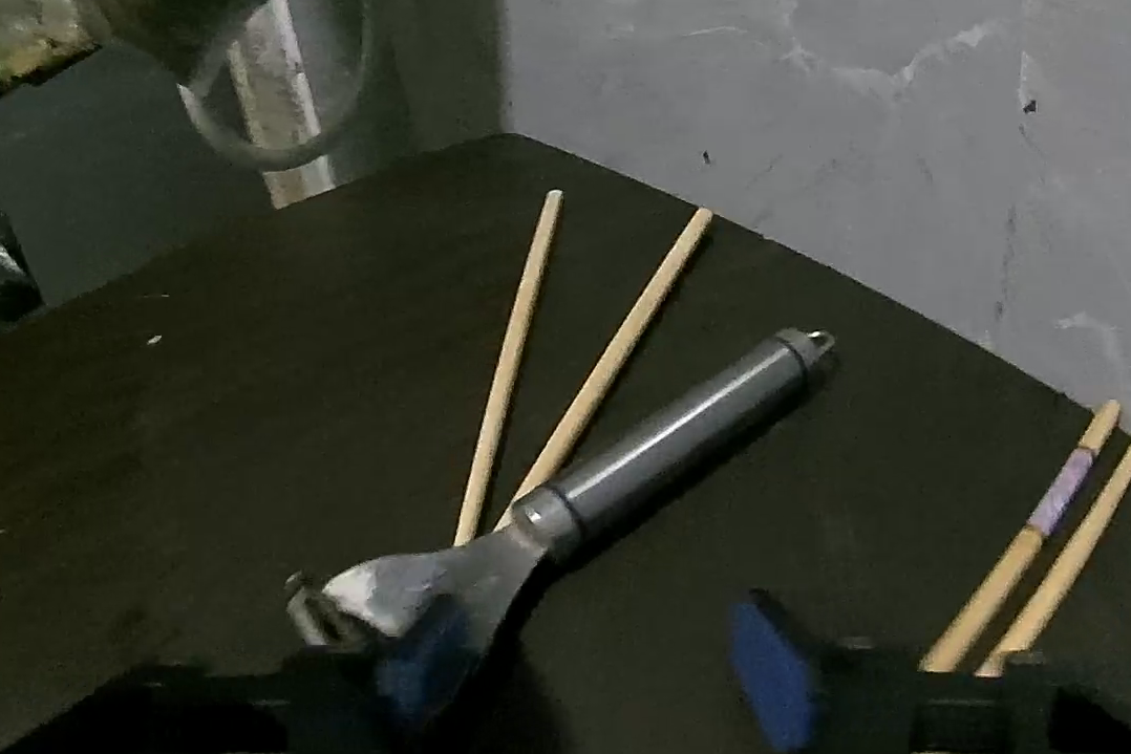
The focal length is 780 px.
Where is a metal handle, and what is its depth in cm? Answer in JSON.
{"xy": [580, 503], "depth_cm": 19.2}
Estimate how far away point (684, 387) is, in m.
0.248
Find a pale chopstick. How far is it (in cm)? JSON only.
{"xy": [516, 334], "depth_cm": 27.9}
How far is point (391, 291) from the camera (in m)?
0.333
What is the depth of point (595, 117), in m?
0.406
